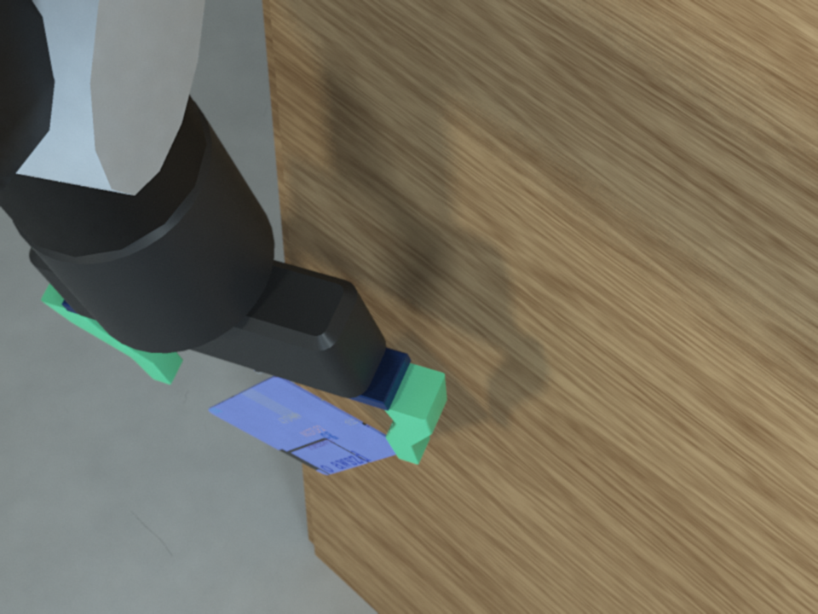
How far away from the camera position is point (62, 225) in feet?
1.454

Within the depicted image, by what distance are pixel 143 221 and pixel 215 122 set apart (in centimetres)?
61.8

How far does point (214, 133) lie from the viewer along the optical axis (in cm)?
47.7

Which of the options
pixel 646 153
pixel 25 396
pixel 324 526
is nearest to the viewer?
pixel 646 153

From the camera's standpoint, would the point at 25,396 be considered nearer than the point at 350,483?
No

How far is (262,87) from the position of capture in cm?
107.9

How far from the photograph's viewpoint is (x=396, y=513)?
0.754 metres

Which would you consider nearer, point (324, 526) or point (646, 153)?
point (646, 153)

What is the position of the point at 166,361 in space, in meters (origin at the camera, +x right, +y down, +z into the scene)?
(-0.088, 0.020, 0.619)

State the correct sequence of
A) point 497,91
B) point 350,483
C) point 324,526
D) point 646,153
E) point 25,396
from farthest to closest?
point 25,396
point 324,526
point 350,483
point 497,91
point 646,153

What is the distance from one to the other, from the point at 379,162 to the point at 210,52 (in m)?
0.535

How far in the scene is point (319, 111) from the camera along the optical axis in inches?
23.67

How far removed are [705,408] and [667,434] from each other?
28mm

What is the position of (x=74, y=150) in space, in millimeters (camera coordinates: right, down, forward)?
(-75, -35, 383)

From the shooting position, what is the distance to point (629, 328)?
1.742 ft

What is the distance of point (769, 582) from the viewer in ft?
1.813

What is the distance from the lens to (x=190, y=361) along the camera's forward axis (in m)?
0.942

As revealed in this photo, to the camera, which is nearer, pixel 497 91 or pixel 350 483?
pixel 497 91

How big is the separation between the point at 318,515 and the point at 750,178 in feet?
1.395

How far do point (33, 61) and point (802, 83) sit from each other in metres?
0.182

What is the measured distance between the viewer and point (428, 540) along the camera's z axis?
744 mm

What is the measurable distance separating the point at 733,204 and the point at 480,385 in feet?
0.613

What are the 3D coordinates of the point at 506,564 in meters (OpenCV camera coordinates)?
(0.040, 0.105, 0.697)
